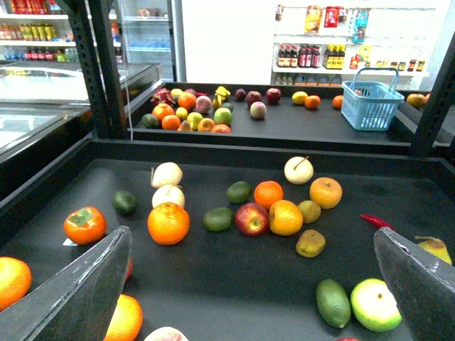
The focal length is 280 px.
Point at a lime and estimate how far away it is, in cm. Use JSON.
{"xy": [332, 302], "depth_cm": 49.7}
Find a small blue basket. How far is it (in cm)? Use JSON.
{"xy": [372, 102], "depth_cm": 128.7}
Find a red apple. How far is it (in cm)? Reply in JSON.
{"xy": [252, 218], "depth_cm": 67.0}
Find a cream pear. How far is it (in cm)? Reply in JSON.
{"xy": [298, 169], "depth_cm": 87.3}
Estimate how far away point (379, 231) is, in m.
0.10
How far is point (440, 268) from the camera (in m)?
0.07
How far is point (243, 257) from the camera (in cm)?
63.4
